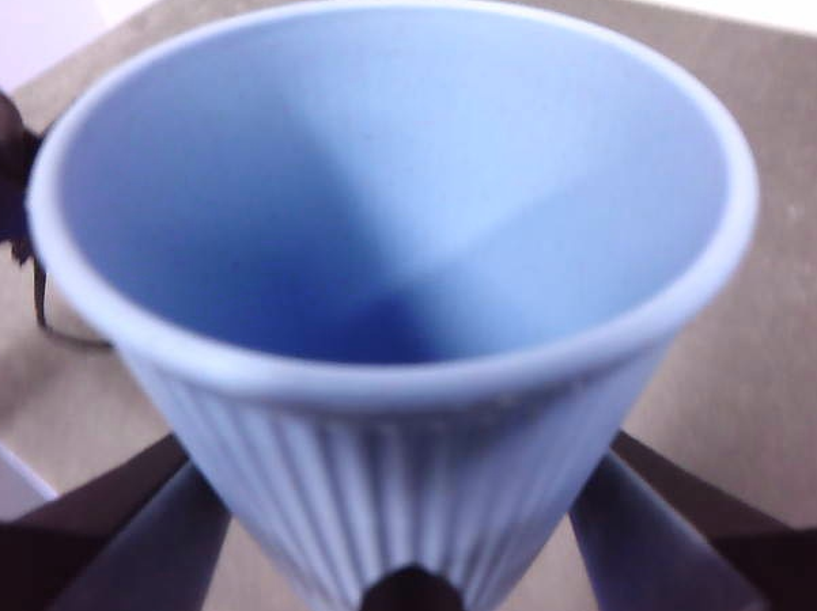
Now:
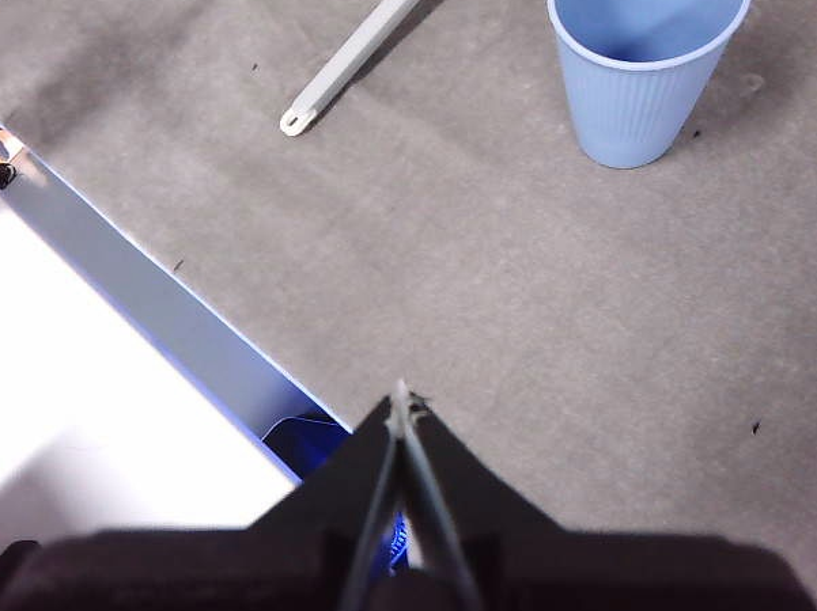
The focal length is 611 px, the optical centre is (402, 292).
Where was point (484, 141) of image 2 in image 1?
hidden
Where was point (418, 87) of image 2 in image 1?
hidden
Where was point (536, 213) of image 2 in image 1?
hidden
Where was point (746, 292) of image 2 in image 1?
hidden
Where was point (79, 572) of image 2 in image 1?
on the gripper
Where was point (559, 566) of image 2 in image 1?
on the gripper
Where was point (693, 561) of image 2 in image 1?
on the gripper
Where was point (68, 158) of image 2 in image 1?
[13, 425]
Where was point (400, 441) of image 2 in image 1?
on the gripper
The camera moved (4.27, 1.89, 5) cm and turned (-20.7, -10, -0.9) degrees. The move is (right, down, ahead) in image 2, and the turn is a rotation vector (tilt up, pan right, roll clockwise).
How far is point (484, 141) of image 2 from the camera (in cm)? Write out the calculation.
In image 1: hidden, so can't triangulate
Depth by eye ≈ 38.3 cm
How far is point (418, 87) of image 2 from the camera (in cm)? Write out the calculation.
In image 1: hidden, so can't triangulate
Depth by eye ≈ 40.8 cm
